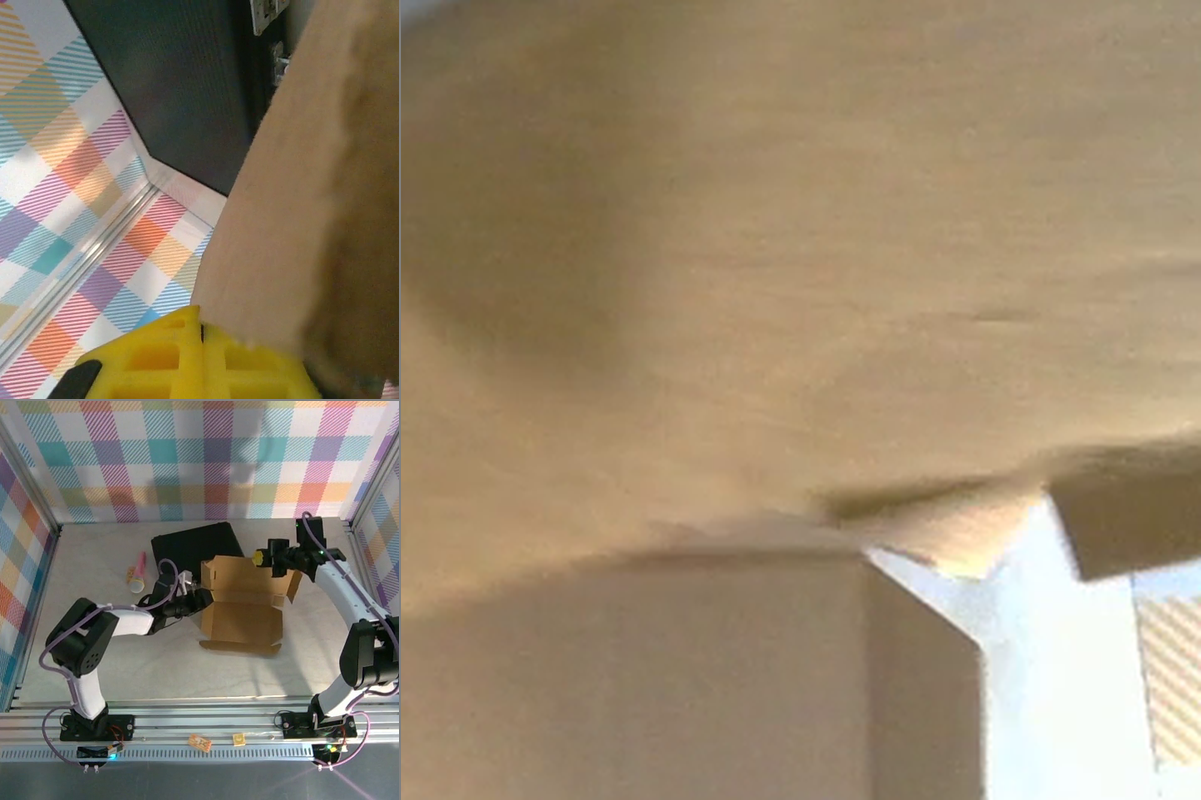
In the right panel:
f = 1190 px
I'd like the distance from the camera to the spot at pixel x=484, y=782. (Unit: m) 0.175 m
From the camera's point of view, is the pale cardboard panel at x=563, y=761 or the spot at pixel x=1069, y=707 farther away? the spot at pixel x=1069, y=707
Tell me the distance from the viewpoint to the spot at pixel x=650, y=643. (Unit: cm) 22.0 cm
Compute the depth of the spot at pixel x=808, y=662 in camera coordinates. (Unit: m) 0.274 m
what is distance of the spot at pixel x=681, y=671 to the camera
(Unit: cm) 22.8 cm
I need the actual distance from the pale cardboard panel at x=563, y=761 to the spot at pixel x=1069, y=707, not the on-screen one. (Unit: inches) 12.6 in
